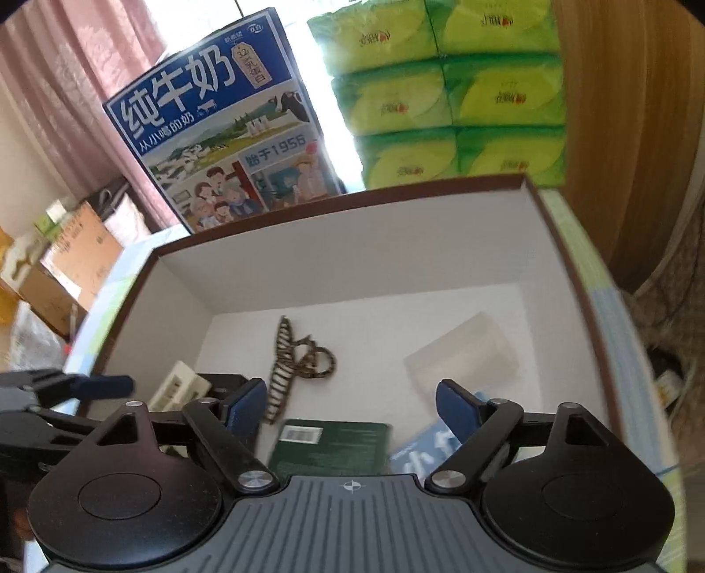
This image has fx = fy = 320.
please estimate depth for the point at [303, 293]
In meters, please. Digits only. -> 0.318
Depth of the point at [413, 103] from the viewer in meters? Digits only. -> 0.310
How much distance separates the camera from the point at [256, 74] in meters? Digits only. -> 0.280
